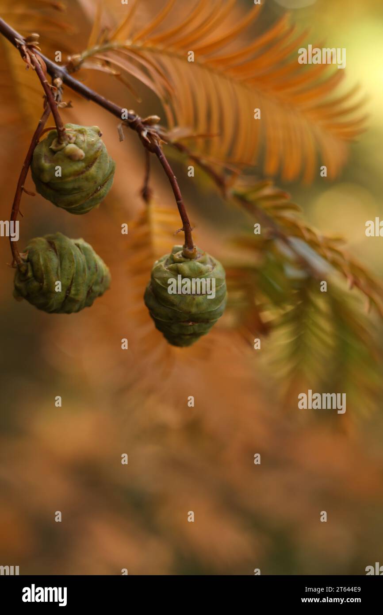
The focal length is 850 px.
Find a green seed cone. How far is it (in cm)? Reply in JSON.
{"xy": [184, 307], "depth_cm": 17.1}
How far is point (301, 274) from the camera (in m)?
0.231
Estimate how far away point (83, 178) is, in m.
0.162
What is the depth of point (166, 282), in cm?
17.3
